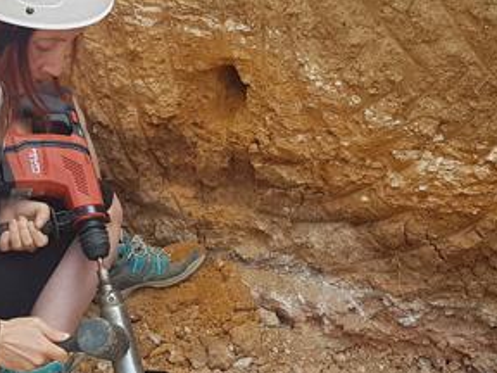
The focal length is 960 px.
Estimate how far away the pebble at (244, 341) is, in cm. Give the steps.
Endpoints: (231, 338), (263, 338)
Actual size ≈ 9.8 cm
Size in the image = 263 - 231 = 32 px
Distance = focal length × actual size / size in the image = 960 × 9.8 / 32 = 294.0 cm
